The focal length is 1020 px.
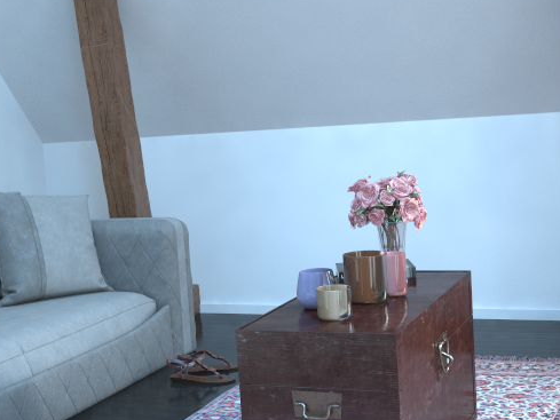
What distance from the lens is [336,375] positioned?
2.53 metres

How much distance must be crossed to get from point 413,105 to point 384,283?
209 centimetres

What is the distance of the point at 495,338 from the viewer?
445 cm

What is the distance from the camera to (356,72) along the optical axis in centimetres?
473

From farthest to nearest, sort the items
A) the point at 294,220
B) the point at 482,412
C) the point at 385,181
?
the point at 294,220 → the point at 482,412 → the point at 385,181

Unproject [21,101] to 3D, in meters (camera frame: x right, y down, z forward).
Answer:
(-1.40, -0.59, 5.43)

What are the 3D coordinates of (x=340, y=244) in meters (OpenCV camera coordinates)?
(0.30, 0.17, 5.07)

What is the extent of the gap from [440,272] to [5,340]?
1.48 metres

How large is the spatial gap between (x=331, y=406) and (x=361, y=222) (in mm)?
731

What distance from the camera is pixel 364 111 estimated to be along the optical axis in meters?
4.90

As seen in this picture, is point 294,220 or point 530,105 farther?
point 294,220

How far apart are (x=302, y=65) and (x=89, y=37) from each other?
997mm

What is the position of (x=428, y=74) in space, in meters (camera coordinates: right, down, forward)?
(0.67, -0.61, 4.64)

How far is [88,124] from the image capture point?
5439 mm

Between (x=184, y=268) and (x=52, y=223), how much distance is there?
62cm

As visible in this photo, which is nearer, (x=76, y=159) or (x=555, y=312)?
(x=555, y=312)

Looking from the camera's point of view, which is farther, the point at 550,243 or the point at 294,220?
the point at 294,220

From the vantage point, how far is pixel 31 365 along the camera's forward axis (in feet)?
11.2

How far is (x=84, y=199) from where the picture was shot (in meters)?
4.37

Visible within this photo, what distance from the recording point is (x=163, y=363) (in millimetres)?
4232

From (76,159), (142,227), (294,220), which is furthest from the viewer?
(76,159)

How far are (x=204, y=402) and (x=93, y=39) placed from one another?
185 cm

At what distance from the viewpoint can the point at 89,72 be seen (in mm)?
4691
